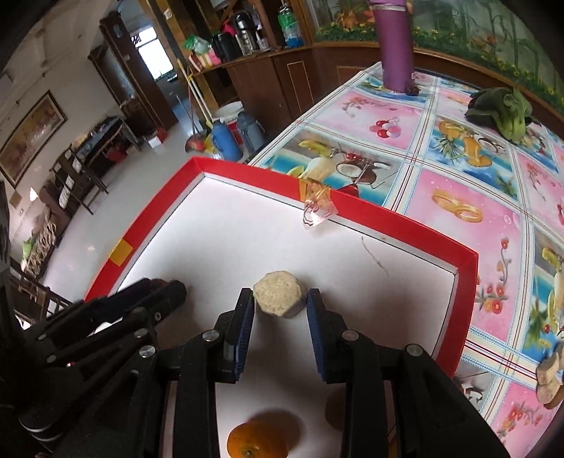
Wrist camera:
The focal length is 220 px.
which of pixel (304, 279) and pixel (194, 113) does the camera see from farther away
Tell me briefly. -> Pixel (194, 113), I'd say.
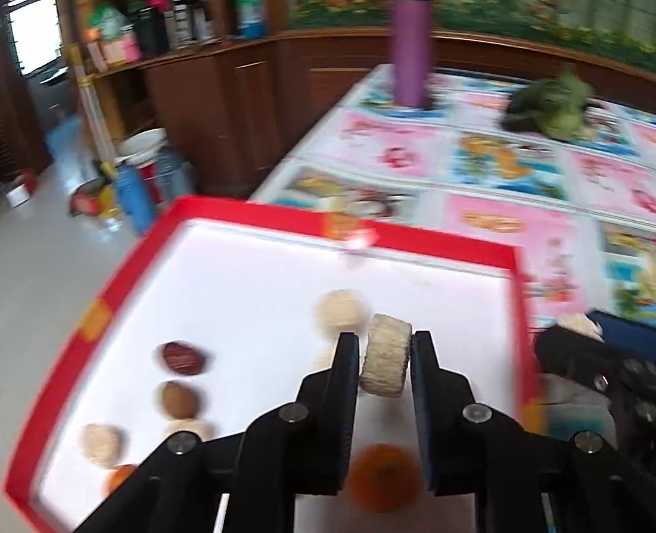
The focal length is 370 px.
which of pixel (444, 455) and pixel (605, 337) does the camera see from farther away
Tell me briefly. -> Pixel (605, 337), I'd say.
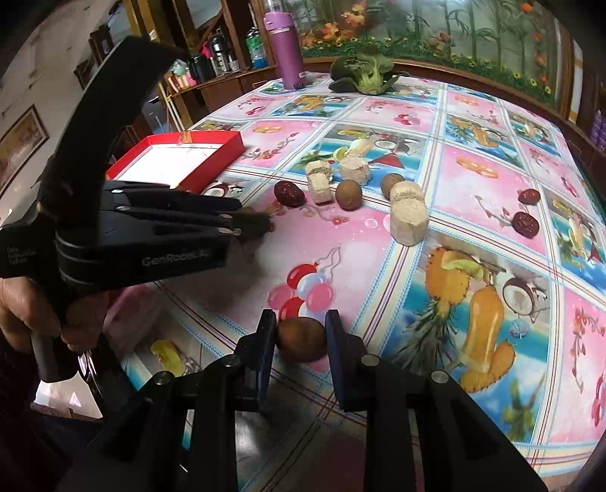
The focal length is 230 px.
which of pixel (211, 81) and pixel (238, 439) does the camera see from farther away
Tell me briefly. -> Pixel (211, 81), I'd say.
